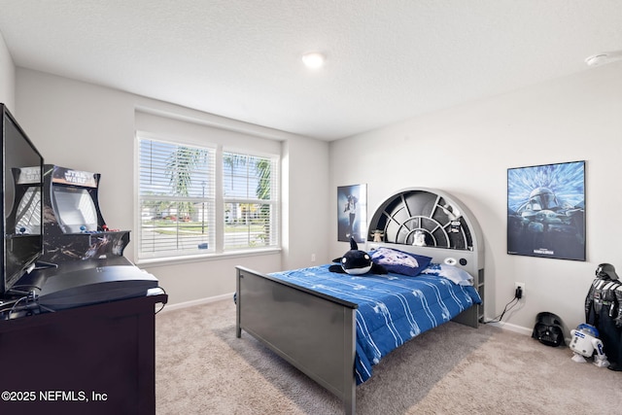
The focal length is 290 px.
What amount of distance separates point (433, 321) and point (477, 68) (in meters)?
2.26

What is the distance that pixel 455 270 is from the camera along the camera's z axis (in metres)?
3.04

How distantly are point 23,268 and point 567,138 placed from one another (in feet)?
13.0

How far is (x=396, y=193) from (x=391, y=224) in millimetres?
517

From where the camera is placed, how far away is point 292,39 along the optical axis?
2170mm

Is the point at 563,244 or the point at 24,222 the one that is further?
the point at 563,244

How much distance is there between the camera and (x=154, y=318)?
0.94m

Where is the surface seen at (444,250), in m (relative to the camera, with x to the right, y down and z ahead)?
(1.56, 0.50, 3.36)

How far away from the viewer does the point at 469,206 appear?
132 inches

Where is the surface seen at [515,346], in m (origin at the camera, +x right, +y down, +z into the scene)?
(1.89, 1.28, 2.66)

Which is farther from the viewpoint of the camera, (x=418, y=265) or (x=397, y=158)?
(x=397, y=158)

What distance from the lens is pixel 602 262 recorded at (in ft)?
8.30

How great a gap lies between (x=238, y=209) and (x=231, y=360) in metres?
2.33

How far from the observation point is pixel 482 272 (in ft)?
10.6

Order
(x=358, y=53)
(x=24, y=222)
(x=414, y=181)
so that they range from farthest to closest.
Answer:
(x=414, y=181) > (x=358, y=53) > (x=24, y=222)

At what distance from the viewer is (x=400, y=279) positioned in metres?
2.87

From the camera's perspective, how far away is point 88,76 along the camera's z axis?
278 cm

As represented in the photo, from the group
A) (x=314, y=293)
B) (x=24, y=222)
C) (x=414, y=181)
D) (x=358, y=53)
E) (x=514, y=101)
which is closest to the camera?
(x=24, y=222)

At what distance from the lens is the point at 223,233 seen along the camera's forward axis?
163 inches

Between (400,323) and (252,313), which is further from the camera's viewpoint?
(252,313)

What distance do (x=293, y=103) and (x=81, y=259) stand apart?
256cm

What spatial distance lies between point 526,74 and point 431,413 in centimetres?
295

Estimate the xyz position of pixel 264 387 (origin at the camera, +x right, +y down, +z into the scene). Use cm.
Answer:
(-33, 128, 206)
